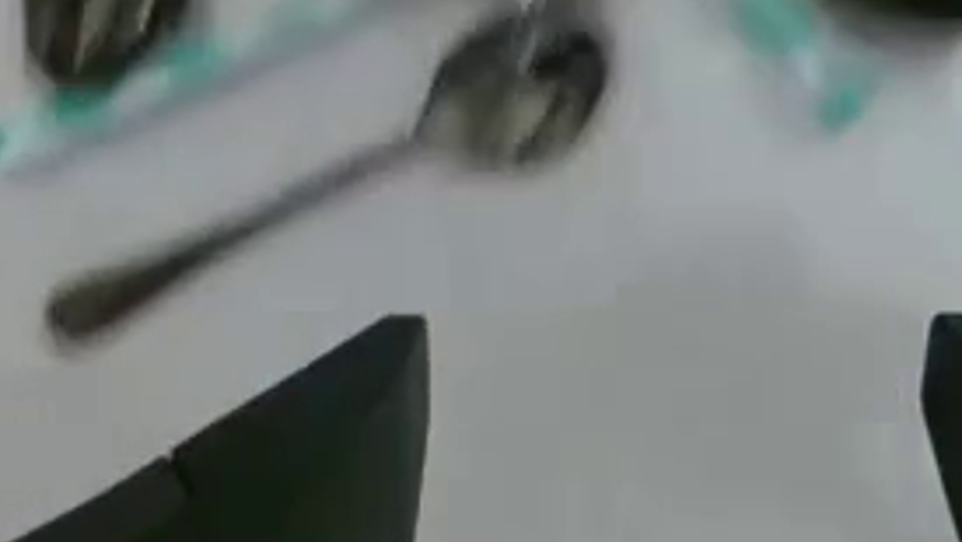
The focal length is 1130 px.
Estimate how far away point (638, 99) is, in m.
0.298
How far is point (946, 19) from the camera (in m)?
0.264
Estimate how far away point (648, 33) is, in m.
0.298
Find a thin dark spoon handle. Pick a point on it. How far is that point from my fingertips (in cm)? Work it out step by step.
Where the fingertips would meet: pixel (673, 357), depth ~ 10.9 cm
Thin dark spoon handle: pixel (113, 291), depth ~ 31.0 cm
Ahead = object depth - fingertip depth = 31.0 - 10.9 = 20.1 cm
Right of the fingertips ~ -13.4 cm
Down from the fingertips ~ 1.6 cm
Straight-line distance = sqrt(ahead**2 + right**2 + down**2) = sqrt(20.1**2 + (-13.4)**2 + 1.6**2) = 24.2 cm
